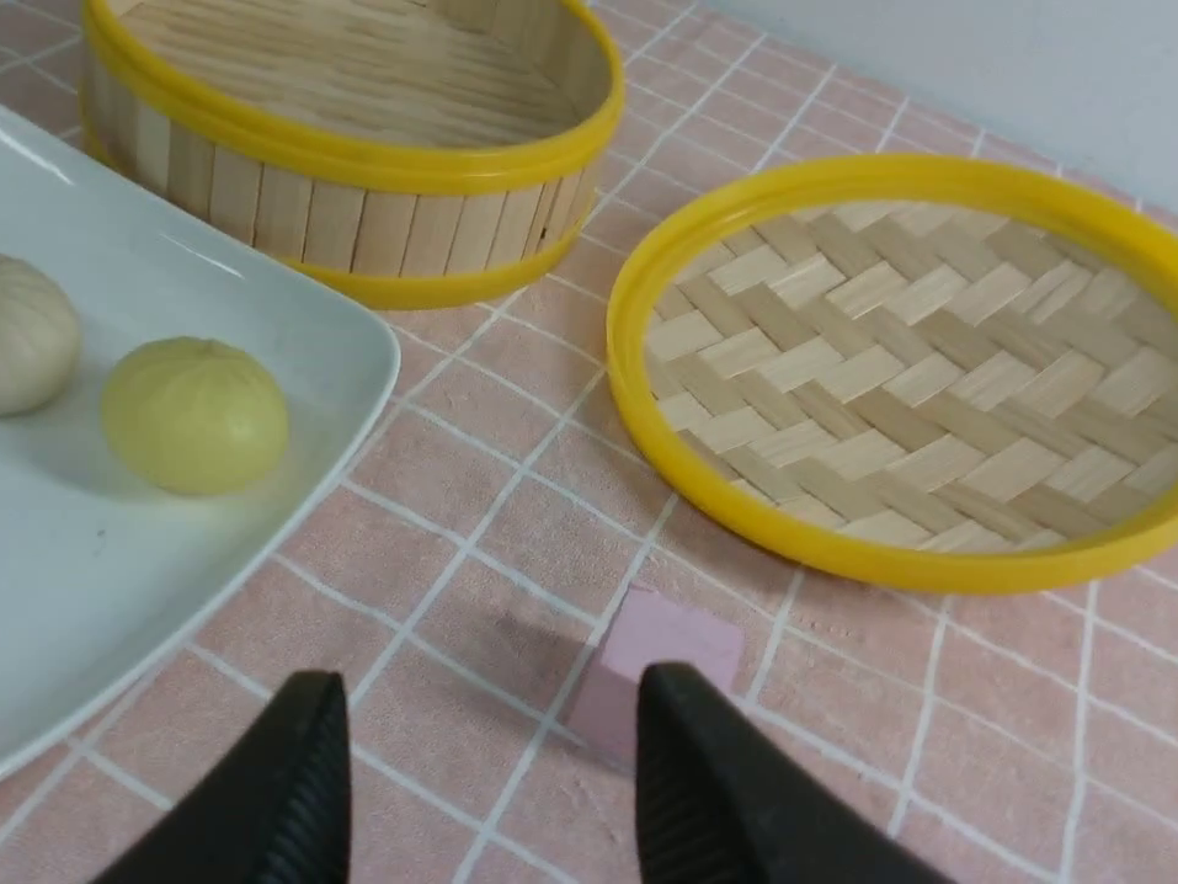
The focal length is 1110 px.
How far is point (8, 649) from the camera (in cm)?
29.2
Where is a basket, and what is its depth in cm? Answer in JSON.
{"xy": [337, 165], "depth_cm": 38.7}
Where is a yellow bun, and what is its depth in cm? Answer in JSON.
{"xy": [195, 417], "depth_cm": 31.4}
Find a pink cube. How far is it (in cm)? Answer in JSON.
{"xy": [660, 629], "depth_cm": 30.4}
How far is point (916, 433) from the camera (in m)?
0.414
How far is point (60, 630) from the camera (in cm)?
29.9
